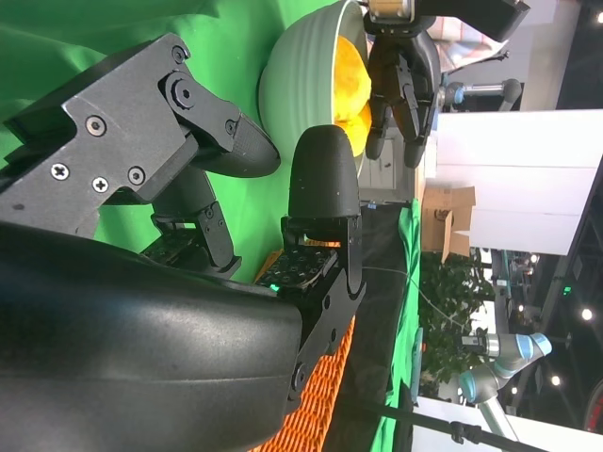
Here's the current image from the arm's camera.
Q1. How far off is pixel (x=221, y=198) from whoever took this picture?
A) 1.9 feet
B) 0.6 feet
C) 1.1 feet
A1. C)

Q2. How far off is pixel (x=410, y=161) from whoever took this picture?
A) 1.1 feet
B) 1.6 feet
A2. B)

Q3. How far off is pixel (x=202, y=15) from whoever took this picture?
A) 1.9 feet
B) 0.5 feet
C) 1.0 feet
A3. C)

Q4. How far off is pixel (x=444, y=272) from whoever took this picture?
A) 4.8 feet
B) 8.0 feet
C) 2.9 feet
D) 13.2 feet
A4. D)

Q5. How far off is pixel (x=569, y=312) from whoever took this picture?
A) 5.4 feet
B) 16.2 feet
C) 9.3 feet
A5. B)

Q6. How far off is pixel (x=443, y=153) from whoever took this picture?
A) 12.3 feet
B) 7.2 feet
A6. B)

